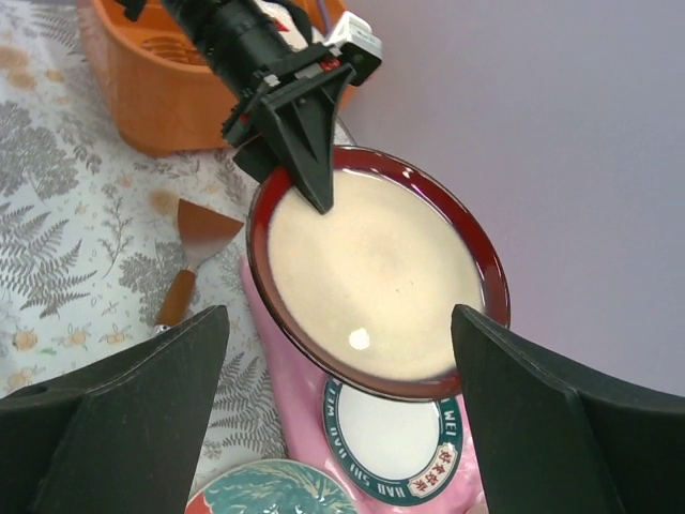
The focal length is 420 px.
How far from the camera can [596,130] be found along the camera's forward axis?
0.50 meters

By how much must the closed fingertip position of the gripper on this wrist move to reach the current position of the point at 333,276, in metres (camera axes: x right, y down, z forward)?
(-0.005, -0.009, 0.127)

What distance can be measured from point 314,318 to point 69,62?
22.99 inches

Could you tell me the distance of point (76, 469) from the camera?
6.6 centimetres

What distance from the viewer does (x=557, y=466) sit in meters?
0.08

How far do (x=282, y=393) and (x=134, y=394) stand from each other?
1.337 feet

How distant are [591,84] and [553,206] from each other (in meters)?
0.15

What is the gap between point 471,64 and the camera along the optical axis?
600 mm

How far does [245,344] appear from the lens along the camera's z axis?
0.50 metres

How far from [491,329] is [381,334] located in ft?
0.50

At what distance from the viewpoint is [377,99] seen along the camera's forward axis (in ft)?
2.46

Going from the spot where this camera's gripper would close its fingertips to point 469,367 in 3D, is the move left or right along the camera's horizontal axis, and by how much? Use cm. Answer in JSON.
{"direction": "right", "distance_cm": 4.0}

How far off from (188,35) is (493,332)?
0.30m

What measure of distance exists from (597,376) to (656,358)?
0.54 meters

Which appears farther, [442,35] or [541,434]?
[442,35]

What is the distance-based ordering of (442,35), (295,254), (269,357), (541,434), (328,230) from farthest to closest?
(442,35) → (269,357) → (328,230) → (295,254) → (541,434)

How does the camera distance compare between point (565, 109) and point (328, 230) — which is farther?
point (565, 109)

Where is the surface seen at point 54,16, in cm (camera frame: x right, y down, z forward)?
(-42.4, -36.0, 61.2)

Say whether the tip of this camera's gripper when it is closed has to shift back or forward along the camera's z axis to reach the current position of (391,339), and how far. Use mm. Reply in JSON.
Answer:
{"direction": "forward", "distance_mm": 117}

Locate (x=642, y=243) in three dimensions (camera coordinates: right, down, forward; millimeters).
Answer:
(354, -21, 491)

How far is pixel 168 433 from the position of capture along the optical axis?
0.324 ft

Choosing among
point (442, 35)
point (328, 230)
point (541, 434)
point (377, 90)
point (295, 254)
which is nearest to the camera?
point (541, 434)

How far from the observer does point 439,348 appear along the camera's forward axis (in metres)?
0.28

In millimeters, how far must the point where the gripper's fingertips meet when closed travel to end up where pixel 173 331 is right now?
56

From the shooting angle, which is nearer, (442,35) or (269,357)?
(269,357)

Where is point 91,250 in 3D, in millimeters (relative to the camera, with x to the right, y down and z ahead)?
(-283, -13, 470)

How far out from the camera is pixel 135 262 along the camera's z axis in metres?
0.48
